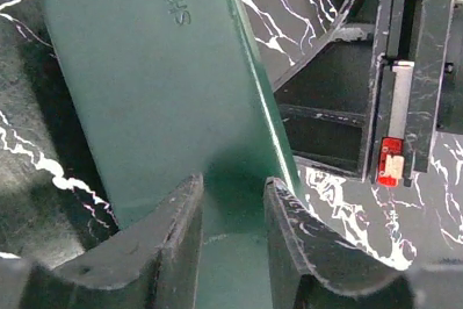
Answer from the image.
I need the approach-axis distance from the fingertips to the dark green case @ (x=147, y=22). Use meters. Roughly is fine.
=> 0.05m
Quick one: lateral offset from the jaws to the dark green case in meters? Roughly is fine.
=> 0.03m left
